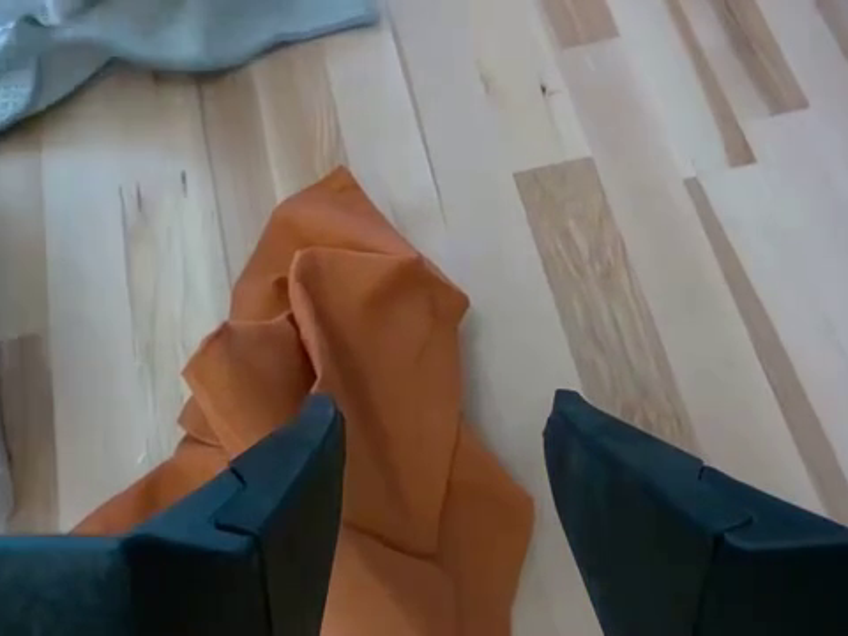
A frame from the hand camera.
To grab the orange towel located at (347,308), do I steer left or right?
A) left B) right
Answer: A)
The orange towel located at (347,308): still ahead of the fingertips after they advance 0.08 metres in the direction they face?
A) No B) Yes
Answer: B)
